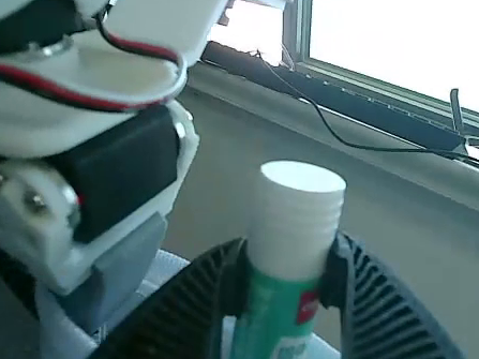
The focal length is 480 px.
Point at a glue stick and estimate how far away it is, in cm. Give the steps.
Position in the image: (300, 195)
Edges: (249, 284), (318, 297)
Size in the image = √((318 - 249)² + (297 - 284)²) = 70 px
Actual size ≈ 1.7 cm
Distance from the camera = focal length × actual size / size in the image = 480 × 1.7 / 70 = 11.7 cm
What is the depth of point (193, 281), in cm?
10.4
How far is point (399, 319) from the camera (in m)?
0.09
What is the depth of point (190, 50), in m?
0.14
